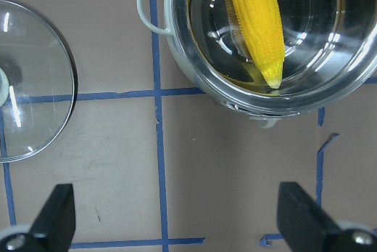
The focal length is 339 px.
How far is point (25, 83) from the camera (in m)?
0.499
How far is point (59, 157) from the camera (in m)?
0.517
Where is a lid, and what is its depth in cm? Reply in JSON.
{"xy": [30, 45], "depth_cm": 49.0}
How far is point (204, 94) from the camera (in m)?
0.497
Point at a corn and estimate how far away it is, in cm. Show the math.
Position in the image: (254, 6)
Edge pixels: (237, 17), (278, 7)
Size in the image = sqrt((278 - 237)^2 + (17 - 7)^2) = 42 px
Physical size: about 4.8 cm
Depth = focal length * physical size / size in the image = 339 * 4.8 / 42 = 38.7 cm
